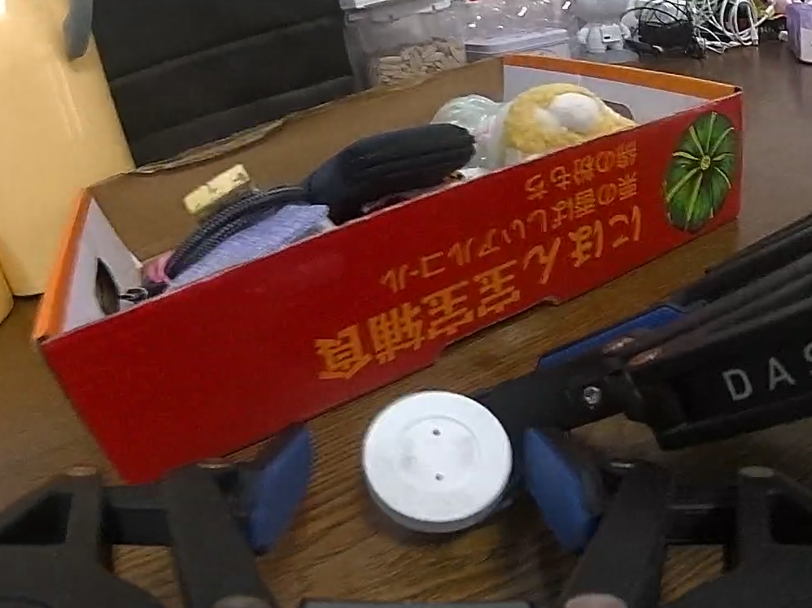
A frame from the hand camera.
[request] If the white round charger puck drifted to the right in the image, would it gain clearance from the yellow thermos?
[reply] Yes.
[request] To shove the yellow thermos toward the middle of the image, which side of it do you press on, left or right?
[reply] Left.
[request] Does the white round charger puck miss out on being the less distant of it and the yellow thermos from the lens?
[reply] No.
